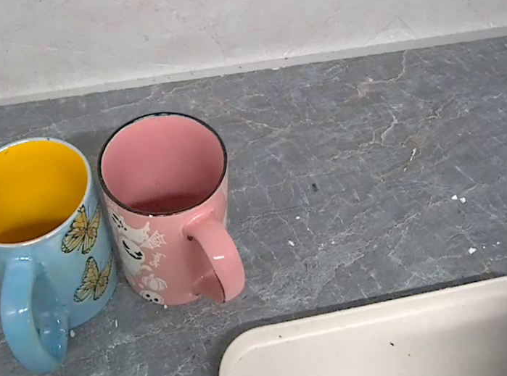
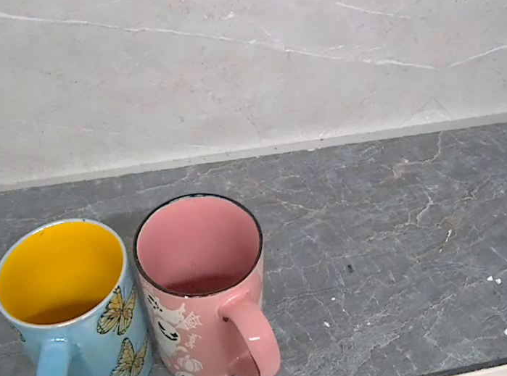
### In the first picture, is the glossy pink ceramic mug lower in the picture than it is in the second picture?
no

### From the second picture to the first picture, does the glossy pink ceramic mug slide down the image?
no

